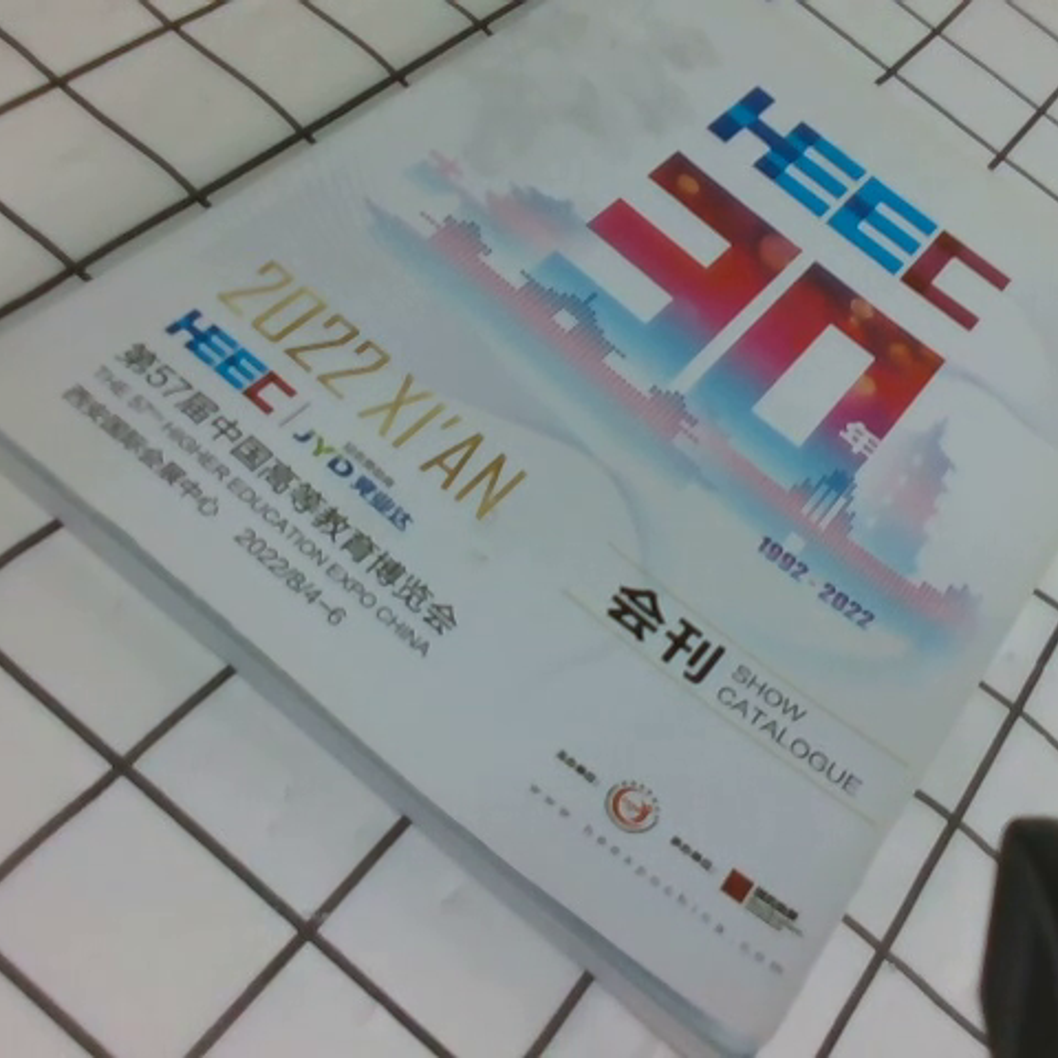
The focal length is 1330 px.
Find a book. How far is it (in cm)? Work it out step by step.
Location: (620, 435)
Edge pixels: (312, 149), (961, 703)
Apparent span = √((961 - 312)² + (703 - 149)²) = 853 px
Real span ≈ 21.3 cm
Depth = focal length · real span / apparent span = 1330 · 21.3 / 853 = 33.2 cm
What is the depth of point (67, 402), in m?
0.28
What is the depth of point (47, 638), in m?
0.27
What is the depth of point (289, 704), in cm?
27.6
